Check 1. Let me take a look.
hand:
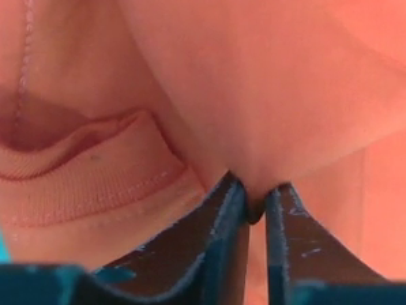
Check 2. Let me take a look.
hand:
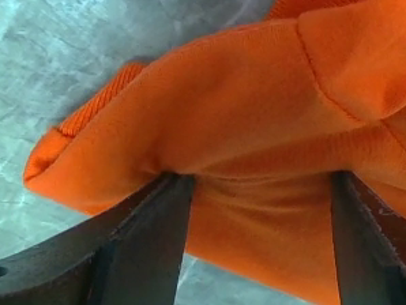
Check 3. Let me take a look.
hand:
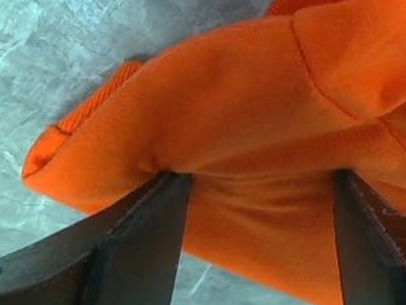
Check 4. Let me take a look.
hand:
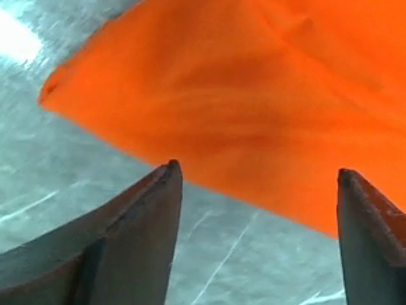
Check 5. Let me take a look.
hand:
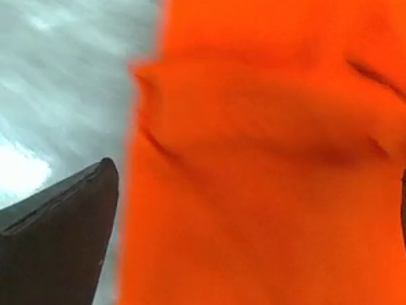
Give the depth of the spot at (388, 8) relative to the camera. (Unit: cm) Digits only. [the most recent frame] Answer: 23.5
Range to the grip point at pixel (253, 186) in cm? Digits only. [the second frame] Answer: 14.9
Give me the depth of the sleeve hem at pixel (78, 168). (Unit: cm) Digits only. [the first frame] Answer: 15.7
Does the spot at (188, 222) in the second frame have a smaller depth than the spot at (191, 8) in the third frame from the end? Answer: nope
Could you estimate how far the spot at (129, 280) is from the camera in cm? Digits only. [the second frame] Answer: 9.9
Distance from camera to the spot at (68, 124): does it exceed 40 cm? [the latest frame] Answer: nope
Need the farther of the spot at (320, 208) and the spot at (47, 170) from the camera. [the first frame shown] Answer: spot at (320, 208)
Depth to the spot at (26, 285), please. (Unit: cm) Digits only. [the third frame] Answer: 6.9
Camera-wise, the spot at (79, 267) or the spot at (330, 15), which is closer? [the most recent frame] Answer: spot at (79, 267)
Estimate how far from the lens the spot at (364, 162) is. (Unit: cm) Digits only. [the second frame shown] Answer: 13.7
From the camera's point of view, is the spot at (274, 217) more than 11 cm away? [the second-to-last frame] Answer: yep
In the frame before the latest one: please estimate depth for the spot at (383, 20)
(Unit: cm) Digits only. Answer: 21.1
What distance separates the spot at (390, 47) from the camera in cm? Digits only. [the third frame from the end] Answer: 12.0
